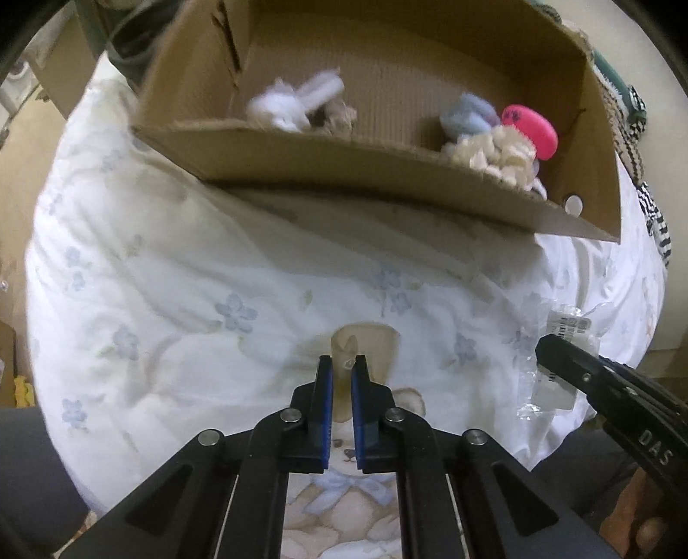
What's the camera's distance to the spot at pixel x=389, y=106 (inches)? Depth: 6.5 inches.
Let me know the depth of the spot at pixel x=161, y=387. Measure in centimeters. The camera is 11.4 centimeters from the spot at pixel x=161, y=387.
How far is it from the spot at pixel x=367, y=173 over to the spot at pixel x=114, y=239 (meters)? ~0.154 meters
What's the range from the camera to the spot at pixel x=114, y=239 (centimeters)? Close to 11.9 centimeters.
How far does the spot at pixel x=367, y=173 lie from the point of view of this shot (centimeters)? Its depth is about 10.7 centimeters.
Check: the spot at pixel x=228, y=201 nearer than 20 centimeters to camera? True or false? True
